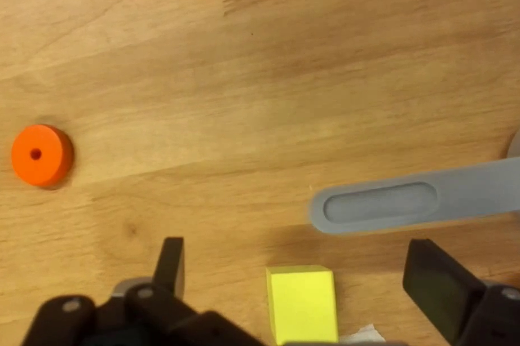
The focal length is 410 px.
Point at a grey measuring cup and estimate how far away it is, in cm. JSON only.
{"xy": [514, 183], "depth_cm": 14.8}
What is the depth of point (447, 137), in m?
0.207
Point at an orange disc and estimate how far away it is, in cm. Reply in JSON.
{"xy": [43, 145], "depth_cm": 24.5}
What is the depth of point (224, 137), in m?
0.232
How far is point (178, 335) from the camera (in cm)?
9.1
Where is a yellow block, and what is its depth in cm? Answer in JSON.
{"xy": [301, 285], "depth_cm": 19.3}
